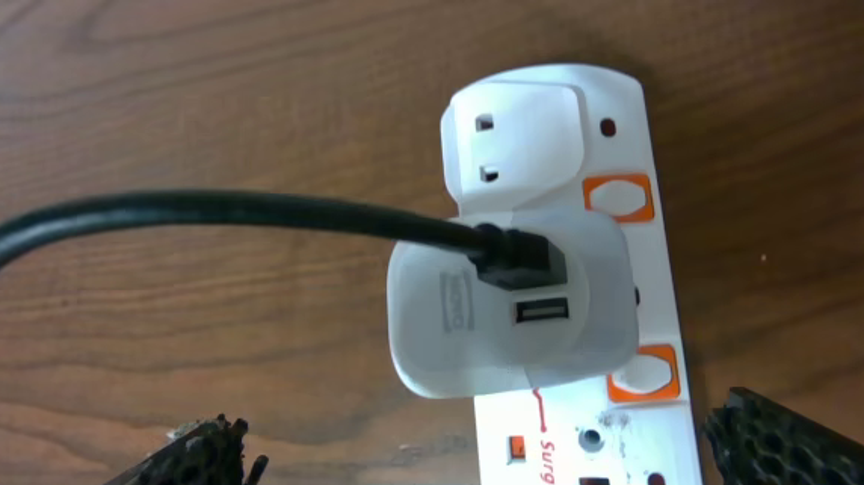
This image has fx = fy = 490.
the white adapter at (485,339) separation from fingertips = 0.036 metres
the power strip L/R = Right
the power strip depth estimate = 0.146 metres
